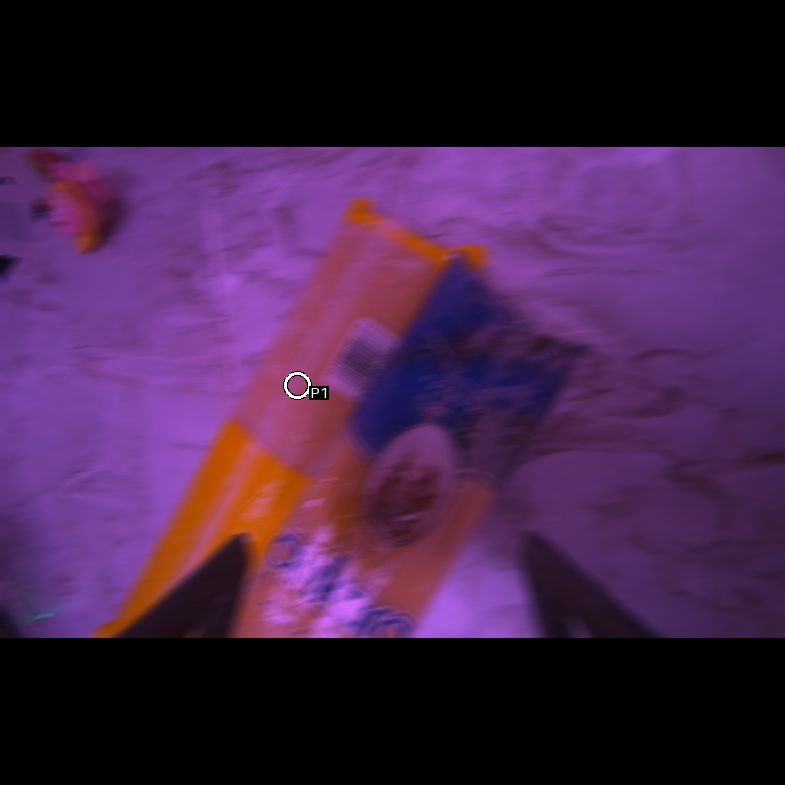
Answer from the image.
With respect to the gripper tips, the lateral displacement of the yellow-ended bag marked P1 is 0.046 metres left.
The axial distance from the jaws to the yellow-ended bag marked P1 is 0.074 metres.
